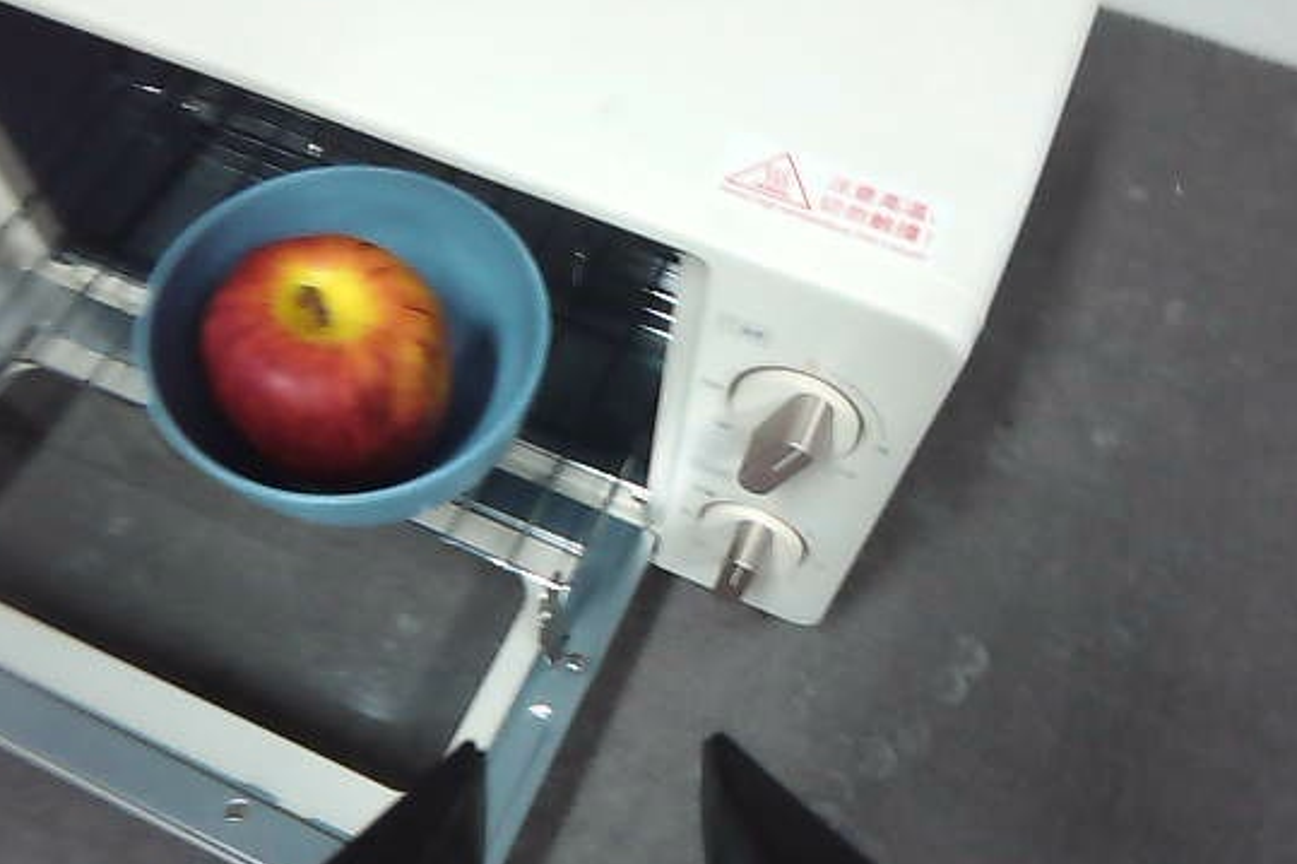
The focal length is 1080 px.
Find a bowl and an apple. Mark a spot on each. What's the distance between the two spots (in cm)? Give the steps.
Bowl: pixel (487, 304), depth ≈ 35.6 cm
Apple: pixel (328, 354), depth ≈ 30.7 cm
Difference in the image plane ≈ 4.7 cm
Depth difference = 35.6 - 30.7 = 4.9 cm
Total distance = √(difference in the image plane² + depth difference²) = √(4.7² + 4.9²) = 6.8 cm
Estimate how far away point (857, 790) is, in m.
0.397
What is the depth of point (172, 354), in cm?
32.0
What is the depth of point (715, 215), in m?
0.251
